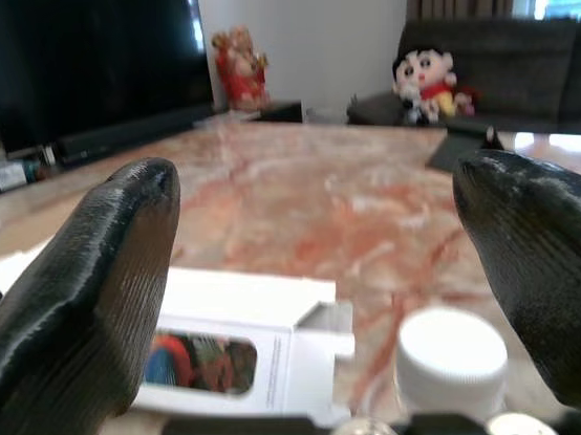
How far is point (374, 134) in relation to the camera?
0.882m

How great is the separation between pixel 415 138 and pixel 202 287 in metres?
0.623

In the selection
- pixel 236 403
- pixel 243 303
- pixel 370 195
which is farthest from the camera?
pixel 370 195

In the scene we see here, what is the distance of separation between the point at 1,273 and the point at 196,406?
0.688 ft

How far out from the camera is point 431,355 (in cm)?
12.1

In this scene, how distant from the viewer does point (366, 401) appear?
0.900 feet

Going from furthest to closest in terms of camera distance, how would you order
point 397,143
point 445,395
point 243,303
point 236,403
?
point 397,143 → point 243,303 → point 236,403 → point 445,395

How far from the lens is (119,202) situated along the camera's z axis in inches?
2.72

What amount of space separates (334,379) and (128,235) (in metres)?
0.240

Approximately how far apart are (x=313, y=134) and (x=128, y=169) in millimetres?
869

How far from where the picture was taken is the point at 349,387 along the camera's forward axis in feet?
0.936

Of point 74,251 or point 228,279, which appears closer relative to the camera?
point 74,251

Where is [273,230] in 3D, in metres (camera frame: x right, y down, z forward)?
(-0.021, 0.015, 0.512)

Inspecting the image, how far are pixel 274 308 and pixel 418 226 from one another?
0.248 m

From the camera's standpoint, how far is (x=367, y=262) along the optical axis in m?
0.427

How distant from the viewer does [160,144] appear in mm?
987

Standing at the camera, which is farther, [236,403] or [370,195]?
[370,195]

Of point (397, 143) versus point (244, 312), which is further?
point (397, 143)

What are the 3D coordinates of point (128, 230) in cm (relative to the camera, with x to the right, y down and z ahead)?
(-2.5, 0.2, 6.6)

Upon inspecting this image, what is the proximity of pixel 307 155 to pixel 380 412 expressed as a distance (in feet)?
1.885

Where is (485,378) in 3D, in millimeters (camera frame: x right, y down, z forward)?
(49, 41, 111)

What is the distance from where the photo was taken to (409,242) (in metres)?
0.458

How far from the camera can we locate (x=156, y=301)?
0.267ft
